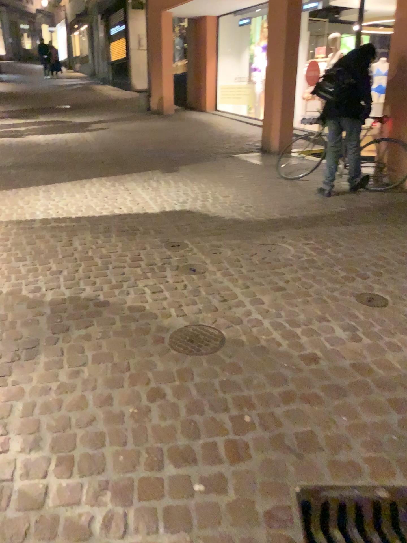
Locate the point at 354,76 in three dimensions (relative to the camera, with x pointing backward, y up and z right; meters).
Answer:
(-4.54, 1.91, 1.53)

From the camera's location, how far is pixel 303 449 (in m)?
1.67

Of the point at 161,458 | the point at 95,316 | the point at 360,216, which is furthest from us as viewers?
the point at 360,216

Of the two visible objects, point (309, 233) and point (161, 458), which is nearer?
point (161, 458)

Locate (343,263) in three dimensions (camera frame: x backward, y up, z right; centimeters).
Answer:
(-324, 2, 101)

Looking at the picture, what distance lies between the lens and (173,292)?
278 centimetres

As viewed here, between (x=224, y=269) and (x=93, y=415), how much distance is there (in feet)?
5.16

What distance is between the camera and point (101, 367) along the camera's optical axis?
2072mm

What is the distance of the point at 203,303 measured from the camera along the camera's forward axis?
2670mm

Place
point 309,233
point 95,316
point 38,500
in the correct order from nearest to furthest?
point 38,500, point 95,316, point 309,233

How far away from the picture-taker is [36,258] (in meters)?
3.21

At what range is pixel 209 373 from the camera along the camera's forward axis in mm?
2064

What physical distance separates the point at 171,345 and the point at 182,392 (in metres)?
0.36

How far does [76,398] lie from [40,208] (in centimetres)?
287

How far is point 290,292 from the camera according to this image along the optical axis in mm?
2814

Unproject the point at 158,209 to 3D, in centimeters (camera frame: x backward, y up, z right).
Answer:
(-437, 54, -42)

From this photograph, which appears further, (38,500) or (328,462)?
(328,462)

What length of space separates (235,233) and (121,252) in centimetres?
102

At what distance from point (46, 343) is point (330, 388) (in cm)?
136

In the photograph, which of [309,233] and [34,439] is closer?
[34,439]

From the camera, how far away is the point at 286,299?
2.74 metres

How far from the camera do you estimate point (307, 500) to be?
1.52m

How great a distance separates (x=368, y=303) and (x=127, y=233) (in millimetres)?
2003
